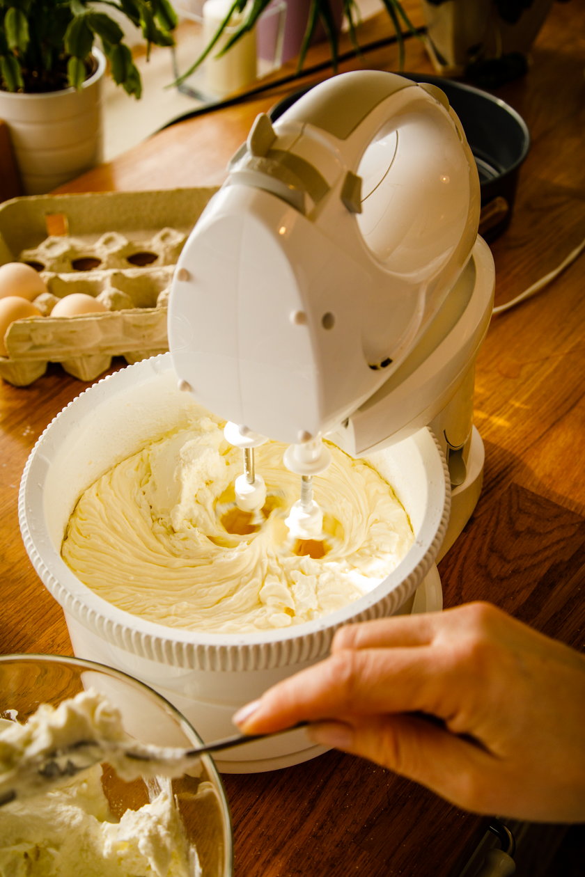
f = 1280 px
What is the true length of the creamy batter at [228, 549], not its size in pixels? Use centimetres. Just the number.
22.1
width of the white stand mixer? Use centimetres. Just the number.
16.9
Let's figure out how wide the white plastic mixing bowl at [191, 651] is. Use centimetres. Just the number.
22.2
